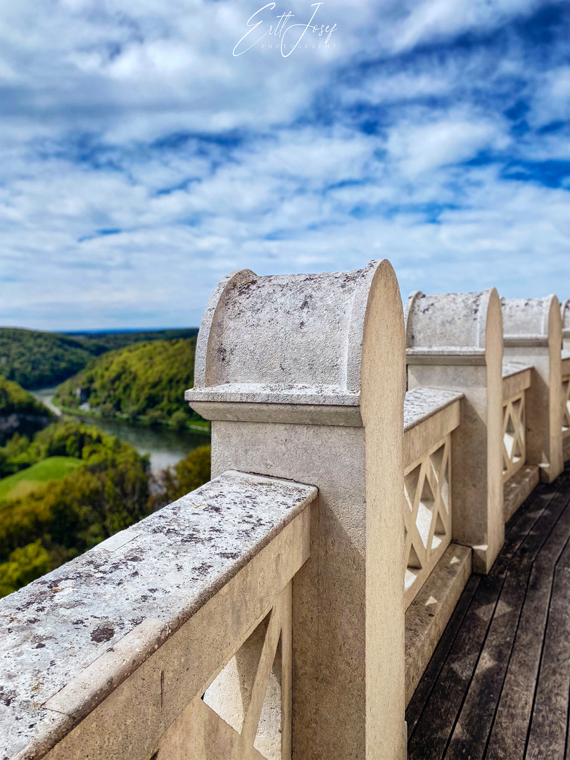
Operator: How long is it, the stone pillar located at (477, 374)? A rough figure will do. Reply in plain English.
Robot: About 1.1 metres.
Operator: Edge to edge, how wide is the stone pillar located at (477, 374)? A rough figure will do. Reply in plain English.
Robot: I'd put it at 0.4 metres.
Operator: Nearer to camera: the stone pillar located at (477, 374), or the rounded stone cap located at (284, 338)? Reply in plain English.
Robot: It's the rounded stone cap.
